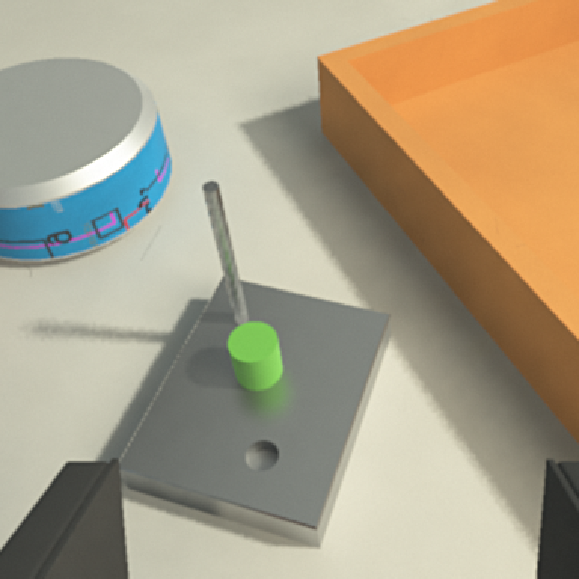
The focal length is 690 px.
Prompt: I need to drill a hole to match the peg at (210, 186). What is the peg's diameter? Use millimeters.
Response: 4 mm

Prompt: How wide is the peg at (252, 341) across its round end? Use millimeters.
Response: 14 mm

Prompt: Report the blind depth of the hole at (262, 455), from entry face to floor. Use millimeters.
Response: 6 mm

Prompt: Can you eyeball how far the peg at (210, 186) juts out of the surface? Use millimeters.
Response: 54 mm

